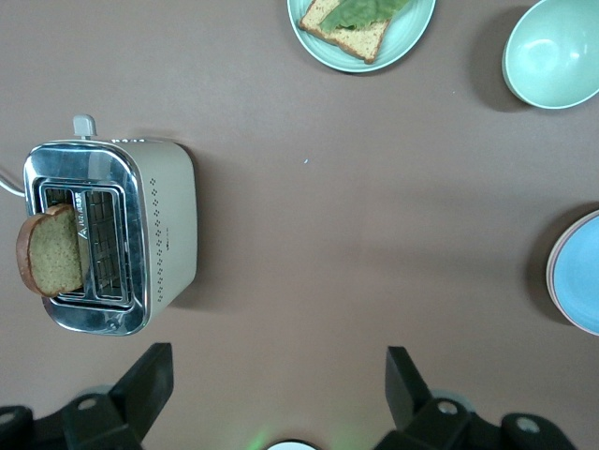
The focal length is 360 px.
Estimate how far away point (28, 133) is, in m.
0.61
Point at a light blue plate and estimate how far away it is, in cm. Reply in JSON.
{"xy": [406, 28], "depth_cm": 49.7}
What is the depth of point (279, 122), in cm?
55.6
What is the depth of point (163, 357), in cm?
14.1
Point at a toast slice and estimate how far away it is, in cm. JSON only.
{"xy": [49, 260], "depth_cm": 42.2}
